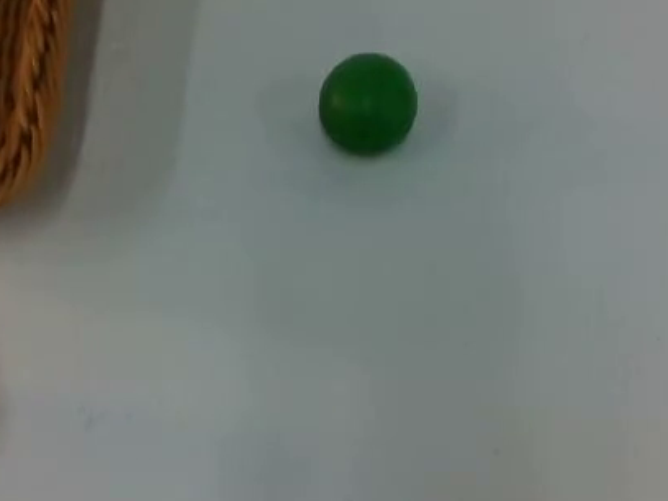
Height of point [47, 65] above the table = 6.0 centimeters
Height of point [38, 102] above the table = 6.1 centimeters
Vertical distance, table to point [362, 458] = 0.0 centimeters
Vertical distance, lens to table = 39.5 centimeters
